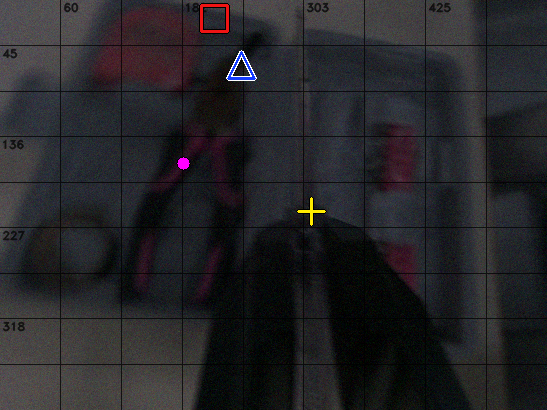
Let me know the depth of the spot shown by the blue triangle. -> 9 inches
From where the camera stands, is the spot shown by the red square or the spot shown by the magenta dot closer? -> the spot shown by the magenta dot
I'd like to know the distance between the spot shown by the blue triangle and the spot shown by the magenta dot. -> 3 inches
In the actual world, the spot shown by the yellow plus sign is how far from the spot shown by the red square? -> 7 inches
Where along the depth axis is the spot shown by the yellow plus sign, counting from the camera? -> 4 inches
